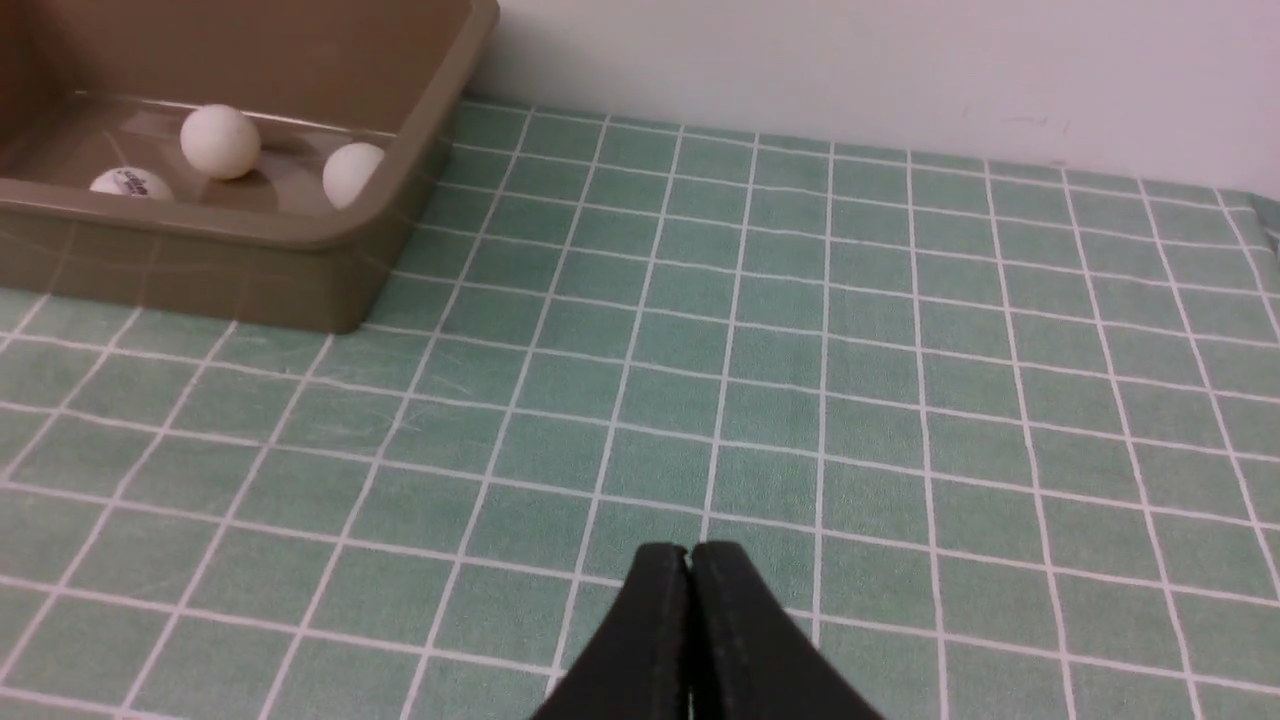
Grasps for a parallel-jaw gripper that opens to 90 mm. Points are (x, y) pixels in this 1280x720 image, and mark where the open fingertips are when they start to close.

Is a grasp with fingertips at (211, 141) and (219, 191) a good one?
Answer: Yes

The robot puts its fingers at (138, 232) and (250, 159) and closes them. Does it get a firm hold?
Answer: No

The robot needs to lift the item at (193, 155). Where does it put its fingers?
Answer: [[175, 198], [278, 129]]

